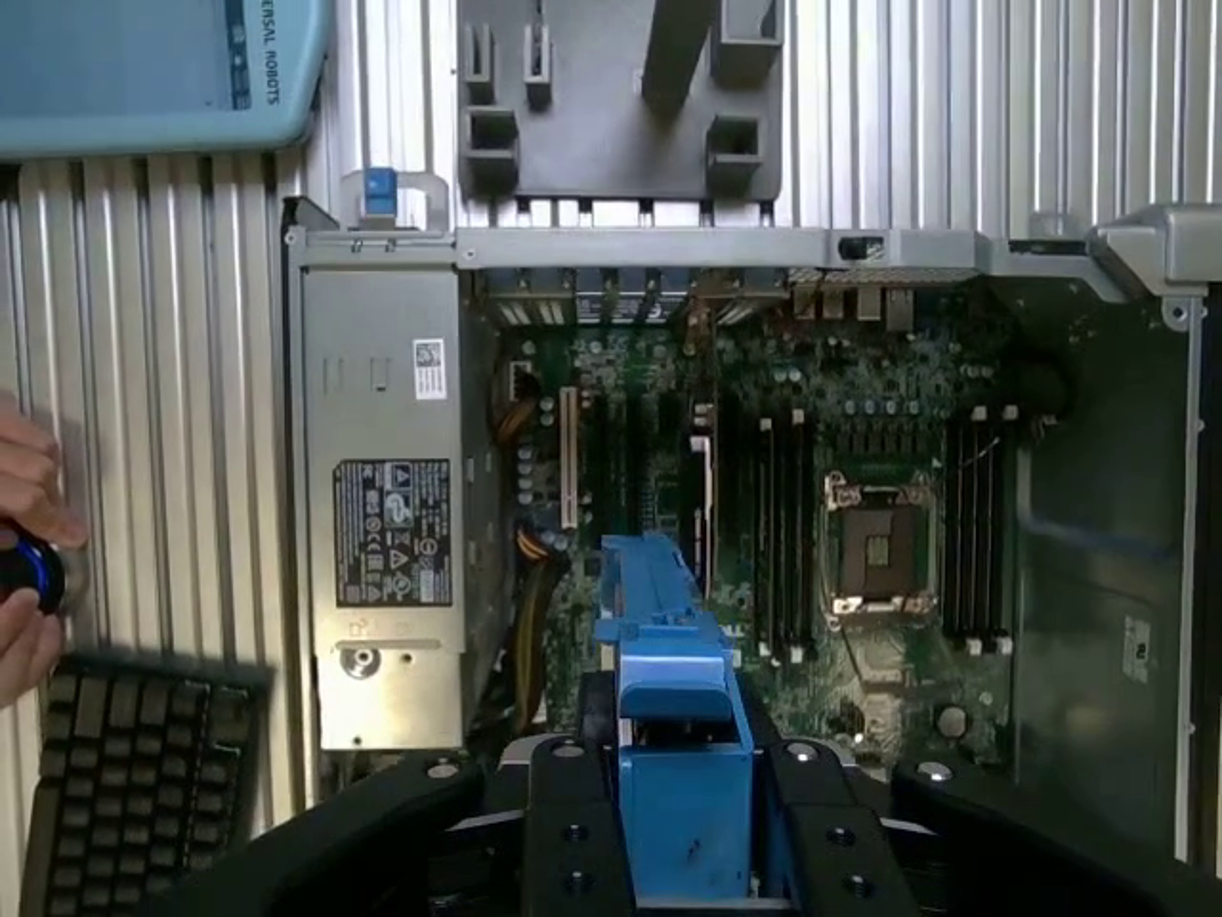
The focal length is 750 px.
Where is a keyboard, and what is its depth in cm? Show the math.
Location: (134, 782)
Opposite edges: (40, 779), (245, 804)
Size in the image = sqrt((245 - 40)^2 + (804 - 779)^2) = 207 px
True size: about 12.6 cm
Depth = focal length * true size / size in the image = 750 * 12.6 / 207 = 45.7 cm
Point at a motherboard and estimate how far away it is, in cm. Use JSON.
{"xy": [804, 478], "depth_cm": 47.5}
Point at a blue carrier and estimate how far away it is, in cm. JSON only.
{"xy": [669, 688], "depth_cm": 11.9}
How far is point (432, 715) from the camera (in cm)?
33.1
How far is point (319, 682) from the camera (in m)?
0.329
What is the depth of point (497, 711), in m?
0.412
